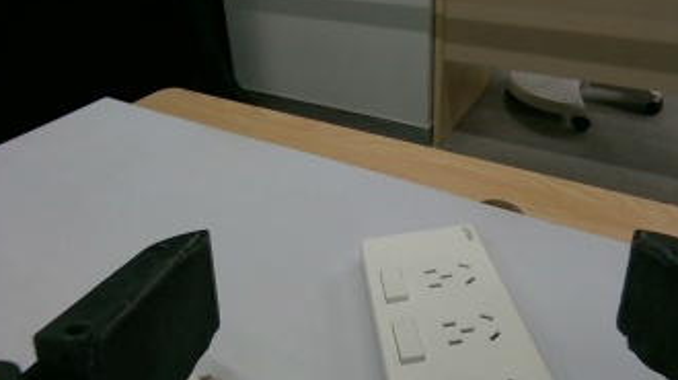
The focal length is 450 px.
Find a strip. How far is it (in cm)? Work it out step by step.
Pixel: (461, 372)
Opposite edges: (384, 370), (531, 341)
Size in pixels = √((531 - 384)² + (370 - 341)²) = 150 px
Actual size ≈ 8.4 cm
Depth = focal length × actual size / size in pixels = 450 × 8.4 / 150 = 25.2 cm
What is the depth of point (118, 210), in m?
0.41
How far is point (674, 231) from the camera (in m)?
0.38
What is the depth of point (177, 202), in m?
0.41
